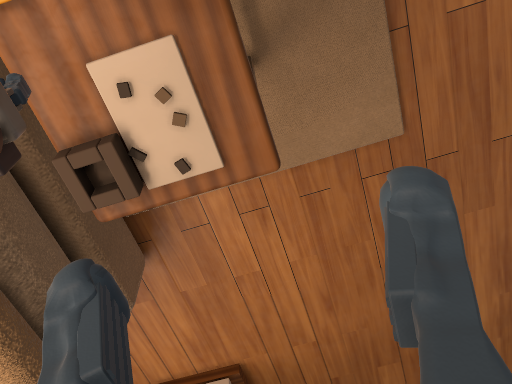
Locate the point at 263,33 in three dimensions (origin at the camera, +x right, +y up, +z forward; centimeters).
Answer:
(2.5, 52.4, 147.6)

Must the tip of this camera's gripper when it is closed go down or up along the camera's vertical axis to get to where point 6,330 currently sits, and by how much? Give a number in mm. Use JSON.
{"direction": "down", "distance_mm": 330}

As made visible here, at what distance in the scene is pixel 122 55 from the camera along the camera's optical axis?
75.0cm

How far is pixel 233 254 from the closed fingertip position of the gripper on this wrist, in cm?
185.9

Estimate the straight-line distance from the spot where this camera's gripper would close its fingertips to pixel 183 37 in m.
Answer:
0.693

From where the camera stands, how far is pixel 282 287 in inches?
81.50

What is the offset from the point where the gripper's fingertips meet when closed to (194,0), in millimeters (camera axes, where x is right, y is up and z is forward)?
(-97, 324, 598)

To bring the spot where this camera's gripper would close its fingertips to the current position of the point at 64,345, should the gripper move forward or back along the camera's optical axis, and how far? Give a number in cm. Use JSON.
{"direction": "back", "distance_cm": 2.3}

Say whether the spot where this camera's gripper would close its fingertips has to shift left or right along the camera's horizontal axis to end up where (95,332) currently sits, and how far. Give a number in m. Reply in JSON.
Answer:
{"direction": "left", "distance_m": 0.033}

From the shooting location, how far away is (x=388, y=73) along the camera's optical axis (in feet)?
5.133

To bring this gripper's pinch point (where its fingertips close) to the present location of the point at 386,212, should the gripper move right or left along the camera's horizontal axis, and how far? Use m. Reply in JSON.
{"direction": "right", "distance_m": 0.033}

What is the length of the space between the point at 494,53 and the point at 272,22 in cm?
79.7

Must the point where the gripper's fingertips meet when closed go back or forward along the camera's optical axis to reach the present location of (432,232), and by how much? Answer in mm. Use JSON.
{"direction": "back", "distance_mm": 29}

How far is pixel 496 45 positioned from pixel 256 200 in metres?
1.036

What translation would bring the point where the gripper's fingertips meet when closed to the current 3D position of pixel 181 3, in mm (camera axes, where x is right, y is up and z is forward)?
(-118, 319, 599)

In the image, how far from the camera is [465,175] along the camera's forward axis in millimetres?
1817

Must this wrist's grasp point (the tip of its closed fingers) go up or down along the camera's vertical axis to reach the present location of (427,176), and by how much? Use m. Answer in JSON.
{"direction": "up", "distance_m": 0.018}

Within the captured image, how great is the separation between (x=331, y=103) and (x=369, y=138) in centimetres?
21.0

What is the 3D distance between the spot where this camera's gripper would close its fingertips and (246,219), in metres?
1.753

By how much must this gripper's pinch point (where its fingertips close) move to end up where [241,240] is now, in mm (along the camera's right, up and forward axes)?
(-60, -195, 1802)
